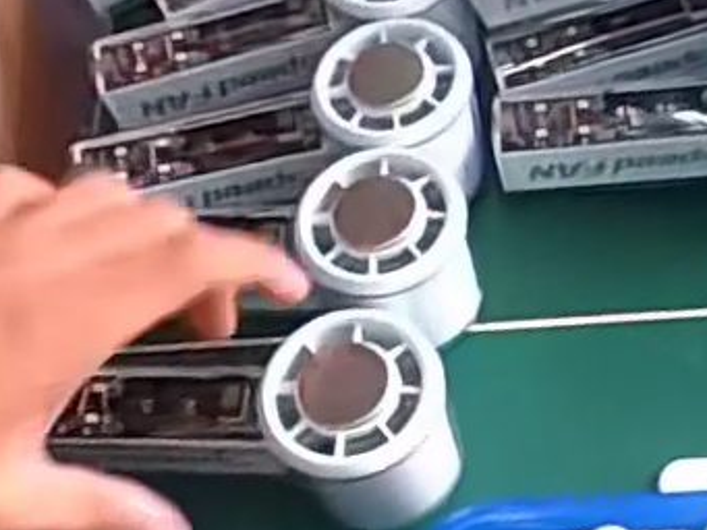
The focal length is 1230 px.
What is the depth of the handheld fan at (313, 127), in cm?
46.8
